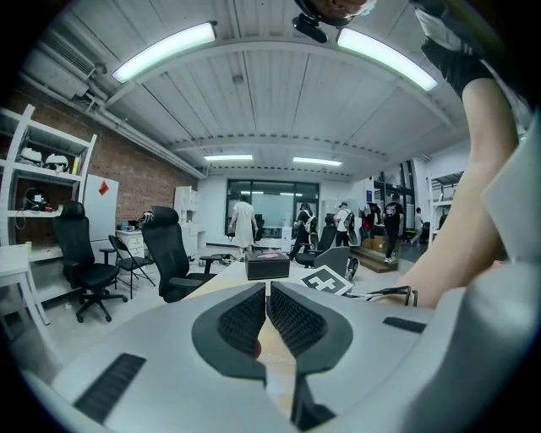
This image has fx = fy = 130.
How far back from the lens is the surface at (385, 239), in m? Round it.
2.2 meters or so.
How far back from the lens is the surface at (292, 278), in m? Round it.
Roughly 0.6 meters.
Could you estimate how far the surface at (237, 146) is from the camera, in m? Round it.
Roughly 3.0 meters from the viewpoint.
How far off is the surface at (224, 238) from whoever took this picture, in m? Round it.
Approximately 4.4 meters.
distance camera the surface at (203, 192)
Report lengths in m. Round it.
Maybe 4.5 meters.
